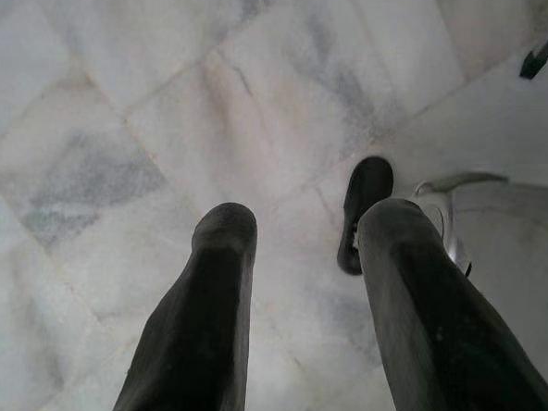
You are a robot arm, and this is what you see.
Depth estimate for the spot at pixel x=282, y=226, please. Tell me briefly.
It's roughly 599 mm from the lens.
What depth does the camera see the spot at pixel x=9, y=143 at? Tell me briefly.
614 mm or so.
Estimate the real-world distance between the spot at pixel x=292, y=287 and the spot at pixel x=103, y=116. Tell me briefly.
Just about 410 mm.
